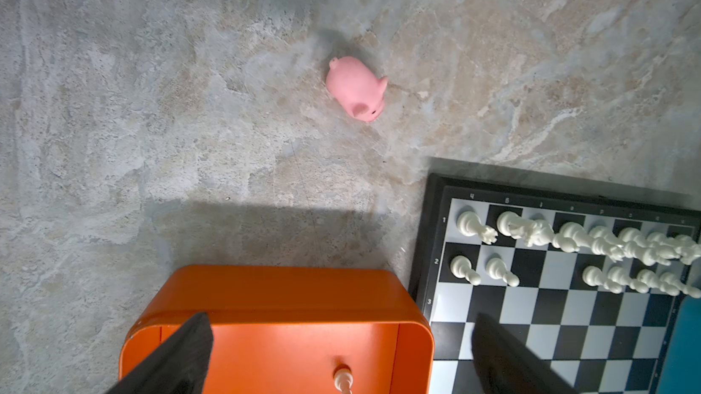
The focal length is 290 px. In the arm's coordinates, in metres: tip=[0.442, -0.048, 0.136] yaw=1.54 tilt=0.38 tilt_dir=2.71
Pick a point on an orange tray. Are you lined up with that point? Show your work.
Orange tray: pixel (297, 321)
Where the gripper would land: (311, 214)
Gap right in the picture: about -0.013 m
Gap up in the picture: about -0.041 m
Picture right, in the arm's axes = (cos(yaw), sin(yaw)) = (cos(1.54), sin(1.54)) = (0.031, 1.000)
Picture up, in the arm's axes = (-sin(yaw), cos(yaw)) = (-1.000, 0.031)
Move = gap right * picture right + gap up * picture up = -0.013 * (0.031, 1.000) + (-0.041) * (-1.000, 0.031) = (0.041, -0.014) m
Target = tip + move = (0.442, -0.048) + (0.041, -0.014) = (0.483, -0.062) m
Length of the move = sqrt(0.041^2 + (-0.014)^2) = 0.043 m
Lined up (within 0.02 m)? 0.043 >= 0.02, so no
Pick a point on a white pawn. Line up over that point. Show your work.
White pawn: pixel (497, 270)
Where the gripper would land: (311, 214)
Gap right in the picture: about 0.144 m
Gap up in the picture: about -0.043 m
Picture right, in the arm's axes = (cos(yaw), sin(yaw)) = (cos(1.54), sin(1.54)) = (0.031, 1.000)
Picture up, in the arm's axes = (-sin(yaw), cos(yaw)) = (-1.000, 0.031)
Move = gap right * picture right + gap up * picture up = 0.144 * (0.031, 1.000) + (-0.043) * (-1.000, 0.031) = (0.047, 0.143) m
Target = tip + move = (0.442, -0.048) + (0.047, 0.143) = (0.489, 0.095) m
Length of the move = sqrt(0.047^2 + 0.143^2) = 0.151 m
Lined up before the move (within 0.02 m)? 0.151 >= 0.02, so no
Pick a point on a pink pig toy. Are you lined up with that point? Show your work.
Pink pig toy: pixel (353, 86)
Where the gripper would land: (311, 214)
Gap right in the picture: about 0.026 m
Gap up in the picture: about 0.087 m
Picture right, in the arm's axes = (cos(yaw), sin(yaw)) = (cos(1.54), sin(1.54)) = (0.031, 1.000)
Picture up, in the arm's axes = (-sin(yaw), cos(yaw)) = (-1.000, 0.031)
Move = gap right * picture right + gap up * picture up = 0.026 * (0.031, 1.000) + 0.087 * (-1.000, 0.031) = (-0.086, 0.029) m
Target = tip + move = (0.442, -0.048) + (-0.086, 0.029) = (0.356, -0.019) m
Length of the move = sqrt((-0.086)^2 + 0.029^2) = 0.091 m
Lined up (within 0.02 m)? 0.091 >= 0.02, so no
